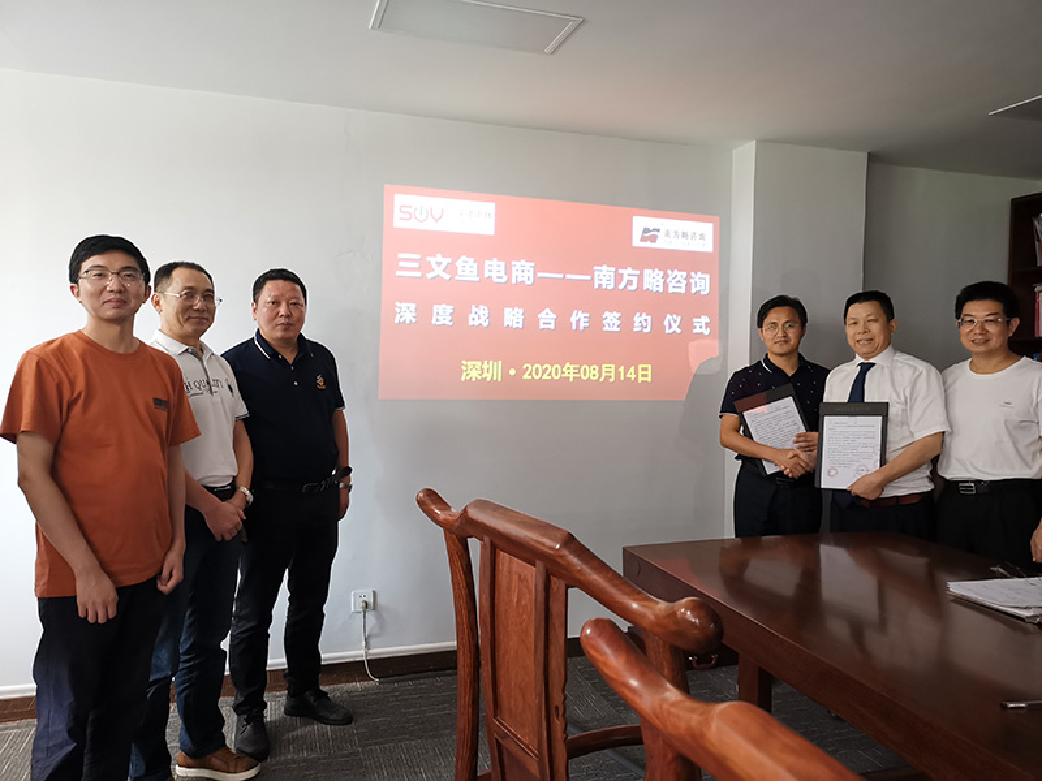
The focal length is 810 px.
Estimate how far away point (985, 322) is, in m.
2.723
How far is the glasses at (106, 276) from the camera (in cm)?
214.2
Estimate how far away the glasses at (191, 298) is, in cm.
253.7
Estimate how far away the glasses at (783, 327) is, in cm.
328.7
